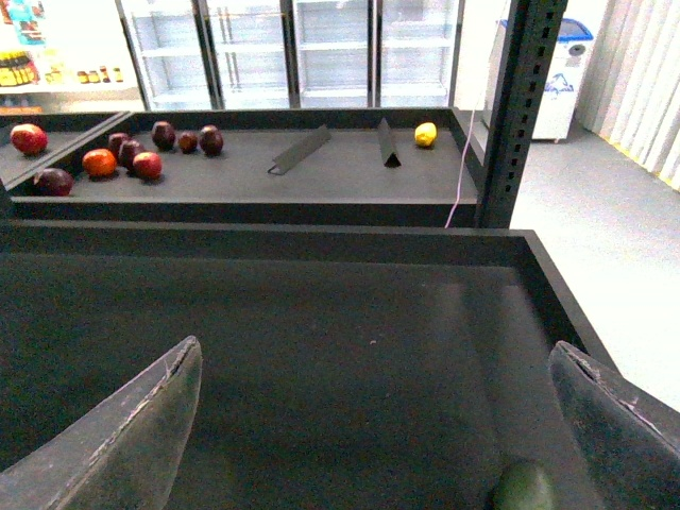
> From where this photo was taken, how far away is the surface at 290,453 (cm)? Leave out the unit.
50.3
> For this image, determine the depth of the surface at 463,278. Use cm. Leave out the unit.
78.4
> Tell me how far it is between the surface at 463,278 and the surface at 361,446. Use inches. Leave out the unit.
15.4
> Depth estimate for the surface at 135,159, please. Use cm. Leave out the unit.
120.5
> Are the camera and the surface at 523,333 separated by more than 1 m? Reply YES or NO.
NO
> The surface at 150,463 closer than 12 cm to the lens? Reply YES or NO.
YES
